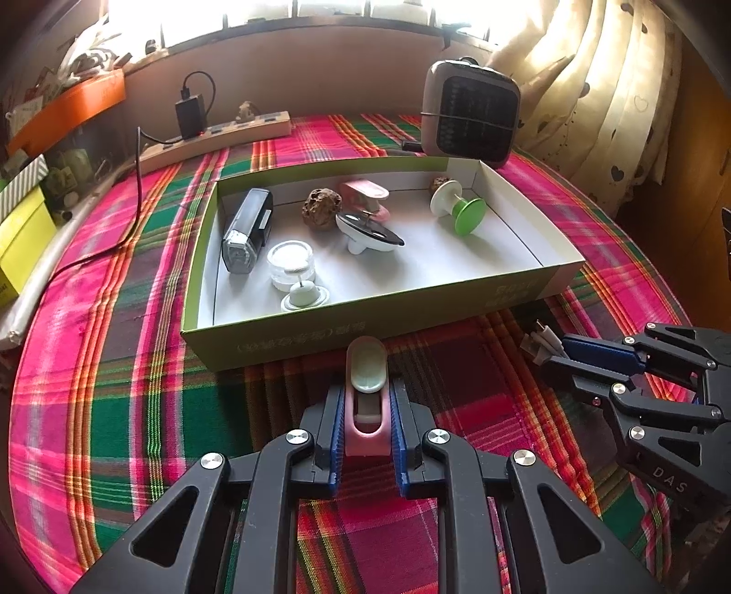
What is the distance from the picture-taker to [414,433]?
3.15 inches

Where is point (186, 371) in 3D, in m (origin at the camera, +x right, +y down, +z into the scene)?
(-0.095, 0.032, 0.126)

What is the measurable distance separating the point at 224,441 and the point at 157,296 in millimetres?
114

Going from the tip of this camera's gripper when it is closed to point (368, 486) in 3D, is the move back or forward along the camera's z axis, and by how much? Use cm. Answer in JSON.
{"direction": "back", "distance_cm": 2.9}

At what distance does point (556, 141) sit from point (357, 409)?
2.671 ft

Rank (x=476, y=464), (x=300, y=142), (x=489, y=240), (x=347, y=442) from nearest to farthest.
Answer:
(x=476, y=464), (x=347, y=442), (x=489, y=240), (x=300, y=142)

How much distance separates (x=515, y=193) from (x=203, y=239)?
0.236 m

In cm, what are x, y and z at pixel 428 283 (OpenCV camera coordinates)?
(3.9, -1.7, 17.1)

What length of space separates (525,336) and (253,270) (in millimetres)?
169

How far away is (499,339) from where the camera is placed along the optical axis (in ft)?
0.492

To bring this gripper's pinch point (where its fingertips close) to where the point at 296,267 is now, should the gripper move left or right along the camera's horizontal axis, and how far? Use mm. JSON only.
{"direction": "left", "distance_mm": 37}

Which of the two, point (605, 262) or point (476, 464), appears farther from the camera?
point (605, 262)

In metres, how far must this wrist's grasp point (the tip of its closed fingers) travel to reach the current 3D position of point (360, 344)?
0.024

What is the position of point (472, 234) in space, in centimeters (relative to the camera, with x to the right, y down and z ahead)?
(8.5, -6.1, 20.7)

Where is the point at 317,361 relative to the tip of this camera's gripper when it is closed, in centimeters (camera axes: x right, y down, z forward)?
(-2.4, -1.0, 0.6)

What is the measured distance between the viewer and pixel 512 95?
0.215m

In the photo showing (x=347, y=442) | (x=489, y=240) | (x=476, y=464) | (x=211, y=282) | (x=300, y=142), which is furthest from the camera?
(x=300, y=142)

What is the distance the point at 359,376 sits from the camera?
0.357 feet

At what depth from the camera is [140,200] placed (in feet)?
0.546

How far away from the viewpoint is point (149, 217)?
0.213 m

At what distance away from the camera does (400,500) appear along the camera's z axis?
0.098 meters

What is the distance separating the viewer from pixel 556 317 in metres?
0.164

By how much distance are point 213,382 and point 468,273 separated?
0.168 metres

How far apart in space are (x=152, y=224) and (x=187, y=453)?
0.719ft

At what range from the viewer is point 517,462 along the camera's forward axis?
6.2cm

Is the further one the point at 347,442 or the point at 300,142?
the point at 300,142
